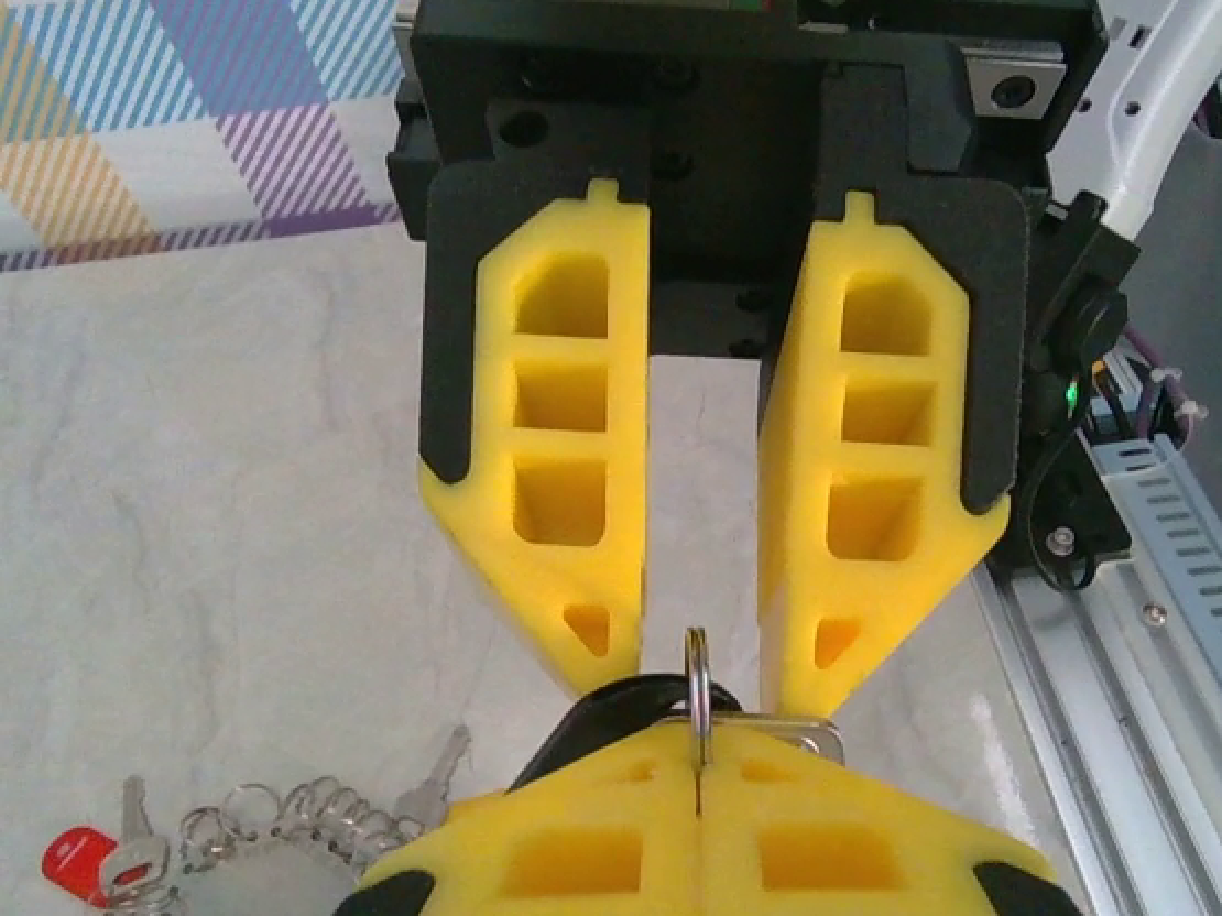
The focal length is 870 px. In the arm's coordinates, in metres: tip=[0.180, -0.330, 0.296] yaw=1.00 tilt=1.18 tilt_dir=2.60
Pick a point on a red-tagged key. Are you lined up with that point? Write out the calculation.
Red-tagged key: pixel (71, 862)
Going straight down, the gripper lands at: (699, 774)
Offset right in the picture ~ -0.289 m
Offset up in the picture ~ 0.076 m (as if seen from straight overhead; perspective puts the point's pixel below the landing spot)
Picture right, in the arm's axes = (cos(yaw), sin(yaw)) = (cos(1.00), sin(1.00)) = (0.540, 0.841)
Picture up, in the arm's axes = (-sin(yaw), cos(yaw)) = (-0.841, 0.540)
Move = offset right * picture right + offset up * picture up = -0.289 * (0.540, 0.841) + 0.076 * (-0.841, 0.540) = (-0.220, -0.202) m
Goal = tip + move = (0.180, -0.330) + (-0.220, -0.202) = (-0.040, -0.532) m
Length of the move = sqrt((-0.220)**2 + (-0.202)**2) = 0.299 m
Lined up (within 0.02 m)? 0.299 >= 0.02, so no
